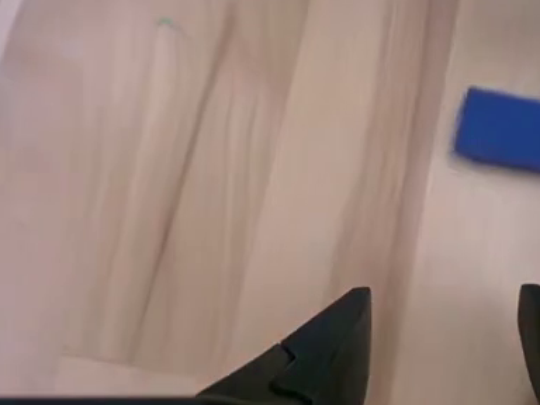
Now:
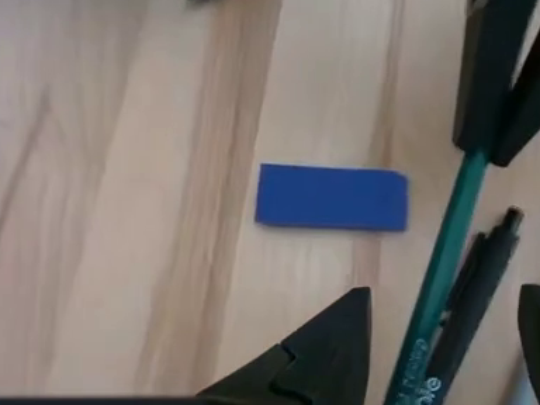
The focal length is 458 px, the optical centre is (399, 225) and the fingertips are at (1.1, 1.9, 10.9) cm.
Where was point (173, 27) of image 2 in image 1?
out of view
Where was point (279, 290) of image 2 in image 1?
[472, 234]
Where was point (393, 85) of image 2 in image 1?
out of view
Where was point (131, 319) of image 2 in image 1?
[318, 251]
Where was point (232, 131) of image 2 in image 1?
[423, 45]
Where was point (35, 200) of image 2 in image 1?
[224, 121]
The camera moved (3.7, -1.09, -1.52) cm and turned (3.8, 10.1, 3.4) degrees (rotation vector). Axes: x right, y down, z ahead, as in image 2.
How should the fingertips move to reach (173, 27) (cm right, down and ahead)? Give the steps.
Same point in image 1: out of view, so can't triangulate
Estimated depth ≈ 16.4 cm
Right of the camera ≈ -8.2 cm
Down from the camera ≈ -7.2 cm
Offset = (right, down, depth) − fingertips = (-8.2, -7.2, 16.4) − (1.1, 1.9, 10.9) = (-9.3, -9.1, 5.5) cm
Between the fingers? no
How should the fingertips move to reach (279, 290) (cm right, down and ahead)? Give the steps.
Same point in image 1: (472, 234)
Lens distortion: small
Corrected for the turn = (472, 234) rotated by (-3.8, -10.1, -3.4) degrees = (392, 262)
Disparity in x = 392 − 279 = 113 px
Pixels from centre = 392 − 399 = -7 px
Depth = (focal length × move right − pixels from centre × move ahead) ÷ disparity = (458 × 3.7 − (-7) × (-1.52)) ÷ 113 = (1694.6 − 10.64) ÷ 113 = 1683.96 ÷ 113 = 14.9 cm
Right of the camera = (x − centre x) × depth ÷ focal length = (279 − 399) × 14.9 ÷ 458 = -3.9 cm
Down from the camera = (y − centre y) × depth ÷ focal length = (290 − 225) × 14.9 ÷ 458 = 2.1 cm
Offset = (right, down, depth) − fingertips = (-3.9, 2.1, 14.9) − (1.1, 1.9, 10.9) = (-5.0, 0.2, 4.0) cm
Between the fingers? no
